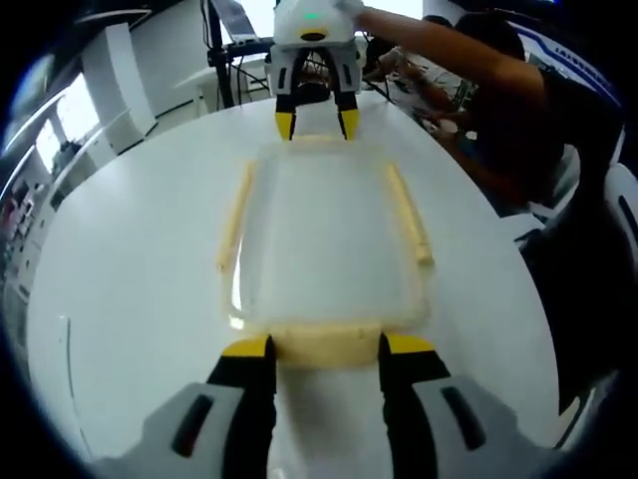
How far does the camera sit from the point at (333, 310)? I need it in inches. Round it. roughly 5 in
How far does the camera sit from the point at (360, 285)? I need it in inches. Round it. roughly 5 in
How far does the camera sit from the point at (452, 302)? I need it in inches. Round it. roughly 5 in
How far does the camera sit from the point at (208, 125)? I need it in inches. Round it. roughly 12 in
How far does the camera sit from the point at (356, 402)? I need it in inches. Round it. roughly 4 in
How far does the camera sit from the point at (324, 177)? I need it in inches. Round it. roughly 8 in
